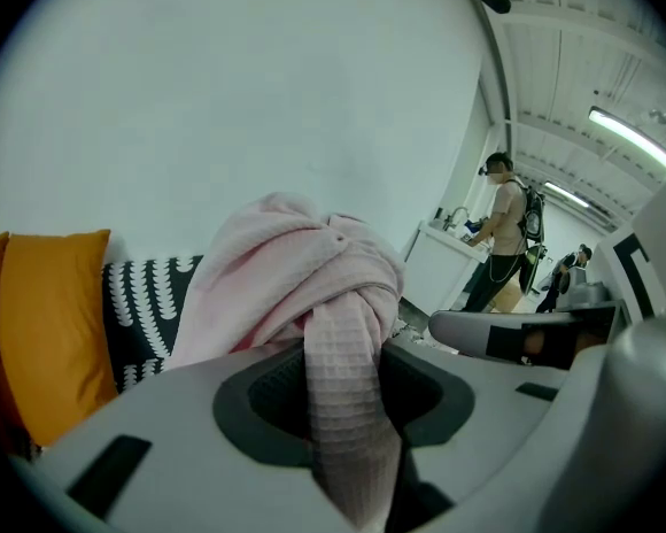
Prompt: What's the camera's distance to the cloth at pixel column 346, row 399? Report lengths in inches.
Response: 3.3 inches.

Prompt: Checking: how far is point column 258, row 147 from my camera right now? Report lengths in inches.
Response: 14.8 inches.

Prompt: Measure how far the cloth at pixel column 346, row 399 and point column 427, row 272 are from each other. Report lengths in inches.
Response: 49.3 inches.

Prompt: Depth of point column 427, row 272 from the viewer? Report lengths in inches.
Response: 44.9 inches.

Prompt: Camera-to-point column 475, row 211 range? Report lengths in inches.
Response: 93.2 inches.

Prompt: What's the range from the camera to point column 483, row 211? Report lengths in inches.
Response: 100.8 inches.

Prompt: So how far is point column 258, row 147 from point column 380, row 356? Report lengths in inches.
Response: 20.0 inches.

